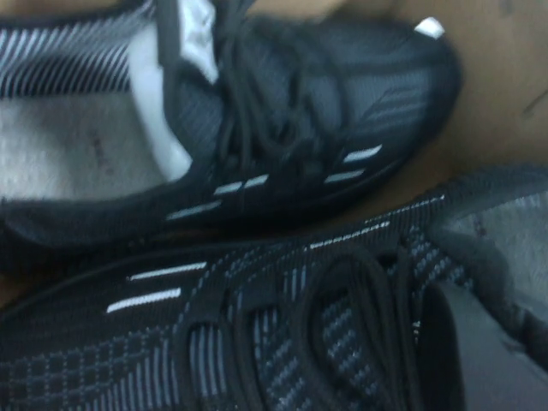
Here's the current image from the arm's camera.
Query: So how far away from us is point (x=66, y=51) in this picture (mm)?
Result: Approx. 203 mm.
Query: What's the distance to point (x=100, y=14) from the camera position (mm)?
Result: Approx. 188 mm.
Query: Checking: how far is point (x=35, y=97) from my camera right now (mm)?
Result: Approx. 228 mm.
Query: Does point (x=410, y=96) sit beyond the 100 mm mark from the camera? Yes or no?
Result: Yes.
